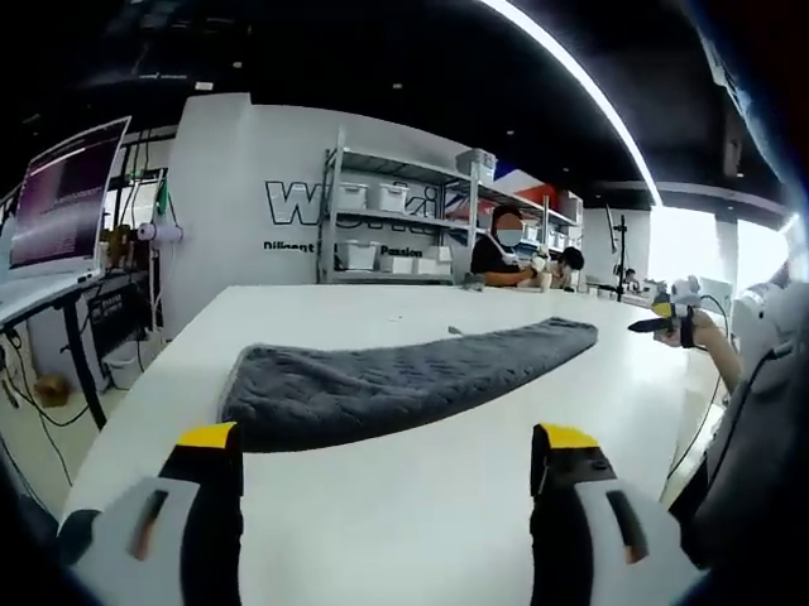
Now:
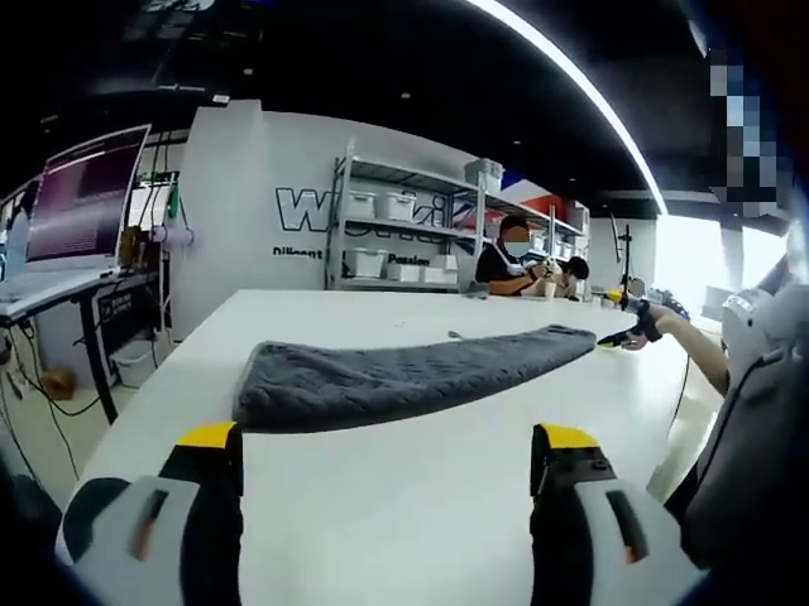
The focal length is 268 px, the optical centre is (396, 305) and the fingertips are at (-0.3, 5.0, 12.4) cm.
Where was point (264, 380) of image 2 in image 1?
[250, 390]
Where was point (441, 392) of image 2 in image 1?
[446, 397]
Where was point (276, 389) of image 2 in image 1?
[262, 402]
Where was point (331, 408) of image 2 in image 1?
[325, 421]
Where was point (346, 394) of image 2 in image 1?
[342, 404]
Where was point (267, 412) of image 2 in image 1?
[255, 425]
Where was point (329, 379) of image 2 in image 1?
[321, 386]
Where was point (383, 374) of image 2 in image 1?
[381, 379]
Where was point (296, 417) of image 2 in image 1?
[286, 432]
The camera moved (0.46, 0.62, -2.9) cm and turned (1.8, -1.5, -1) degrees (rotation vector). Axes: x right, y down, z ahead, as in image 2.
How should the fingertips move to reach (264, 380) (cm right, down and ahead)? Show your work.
Same point in image 1: (250, 390)
Lens distortion: too large to triangulate
Depth: about 24.0 cm
Right of the camera: about -13.3 cm
Down from the camera: about 7.6 cm
Offset = (right, down, depth) - fingertips = (-13.3, 7.6, 24.0) - (-0.3, 5.0, 12.4) = (-13.0, 2.6, 11.6) cm
Between the fingers? no
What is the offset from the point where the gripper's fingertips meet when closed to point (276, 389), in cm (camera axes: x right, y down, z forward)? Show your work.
Same point in image 1: (262, 402)
Lens distortion: too large to triangulate
Depth: about 22.0 cm
Right of the camera: about -11.1 cm
Down from the camera: about 7.8 cm
Offset = (right, down, depth) - fingertips = (-11.1, 7.8, 22.0) - (-0.3, 5.0, 12.4) = (-10.8, 2.8, 9.6) cm
Between the fingers? no
